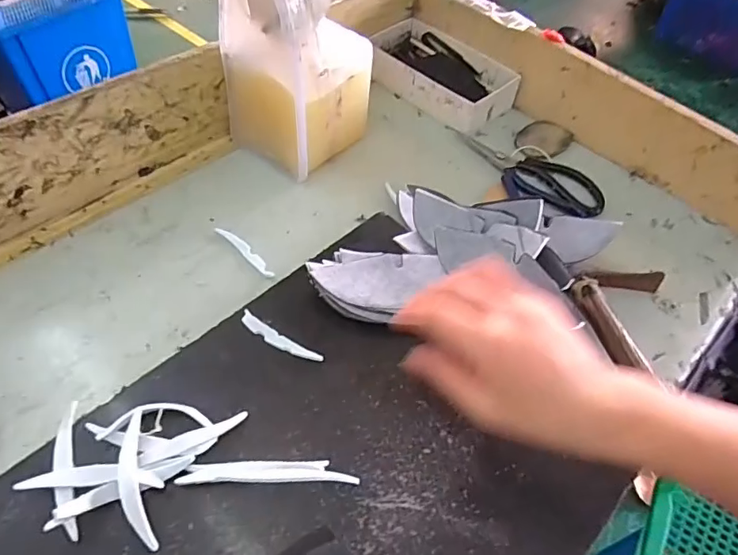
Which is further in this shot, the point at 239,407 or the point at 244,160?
the point at 244,160

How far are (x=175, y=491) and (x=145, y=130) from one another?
35.7cm

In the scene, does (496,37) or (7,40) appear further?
(7,40)

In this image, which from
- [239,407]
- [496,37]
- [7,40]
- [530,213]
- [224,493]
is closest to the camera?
[224,493]

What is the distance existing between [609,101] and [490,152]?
14.1 centimetres

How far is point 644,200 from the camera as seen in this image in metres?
0.560

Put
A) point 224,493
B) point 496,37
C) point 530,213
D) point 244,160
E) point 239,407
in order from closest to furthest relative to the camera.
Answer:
1. point 224,493
2. point 239,407
3. point 530,213
4. point 244,160
5. point 496,37

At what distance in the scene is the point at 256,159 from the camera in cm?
55.7

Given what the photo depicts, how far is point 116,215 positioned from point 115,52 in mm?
1168

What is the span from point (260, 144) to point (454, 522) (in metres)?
0.426

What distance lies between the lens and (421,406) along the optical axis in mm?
369

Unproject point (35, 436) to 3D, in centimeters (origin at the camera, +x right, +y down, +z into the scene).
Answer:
(-24.8, 11.8, 37.0)

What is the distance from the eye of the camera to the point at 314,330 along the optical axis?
15.89 inches

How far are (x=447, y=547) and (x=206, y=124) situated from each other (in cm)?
48.0

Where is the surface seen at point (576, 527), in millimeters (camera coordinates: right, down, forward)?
(136, 164, 326)

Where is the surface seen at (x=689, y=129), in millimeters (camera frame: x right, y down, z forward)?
(334, -154, 520)

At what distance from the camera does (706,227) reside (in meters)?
0.537

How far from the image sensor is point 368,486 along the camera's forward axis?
334 mm

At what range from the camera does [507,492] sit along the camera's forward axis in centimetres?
33.7

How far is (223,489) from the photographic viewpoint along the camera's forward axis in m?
0.326

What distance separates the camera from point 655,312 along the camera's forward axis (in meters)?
0.472

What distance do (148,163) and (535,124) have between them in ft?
1.488

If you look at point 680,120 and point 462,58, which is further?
point 462,58
